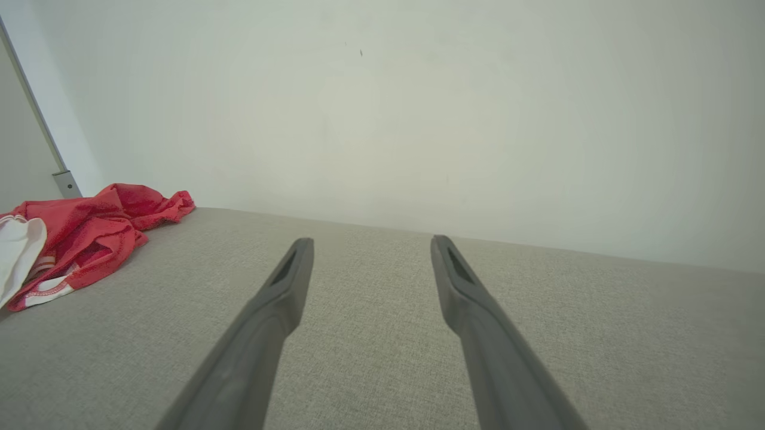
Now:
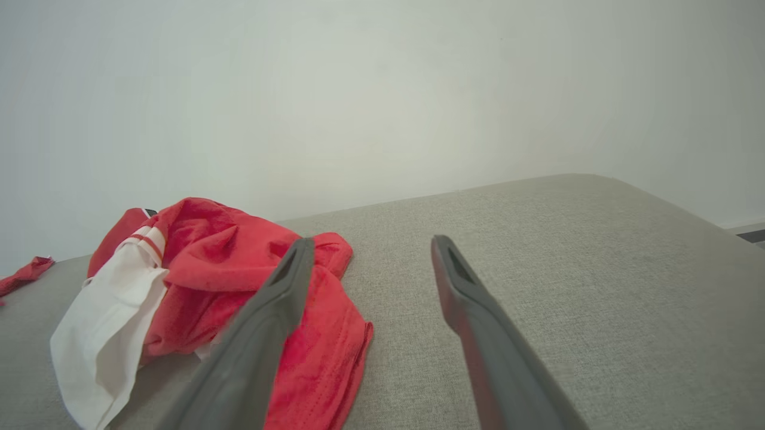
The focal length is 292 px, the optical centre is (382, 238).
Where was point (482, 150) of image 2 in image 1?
[700, 212]
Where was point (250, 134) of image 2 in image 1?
[412, 128]
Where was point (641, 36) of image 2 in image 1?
out of view
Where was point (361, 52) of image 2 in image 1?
[581, 57]
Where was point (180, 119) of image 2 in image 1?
[346, 98]
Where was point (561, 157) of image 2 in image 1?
out of view
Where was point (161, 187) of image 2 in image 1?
[306, 161]
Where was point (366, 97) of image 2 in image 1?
[567, 113]
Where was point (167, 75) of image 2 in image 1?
[348, 49]
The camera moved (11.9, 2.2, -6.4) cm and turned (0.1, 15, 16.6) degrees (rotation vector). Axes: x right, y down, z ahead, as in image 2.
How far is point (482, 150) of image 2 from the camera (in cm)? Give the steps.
In image 1: (700, 212)
Lens distortion: too large to triangulate
Depth by eye ≈ 57.1 cm
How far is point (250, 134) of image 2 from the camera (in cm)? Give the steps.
In image 1: (412, 128)
Lens distortion: small
Corrected for the turn = (412, 128) rotated by (-0.1, -15, -16.6) degrees = (303, 133)
Parallax in x = 303 − 250 = 53 px
Pixels from centre = 303 − 382 = -79 px
Depth = (focal length × move right − pixels from centre × move ahead) ÷ parallax = (292 × 11.9 − (-79) × (-6.4)) ÷ 53 = (3474.8 − 505.6) ÷ 53 = 2969.2 ÷ 53 = 56.0 cm
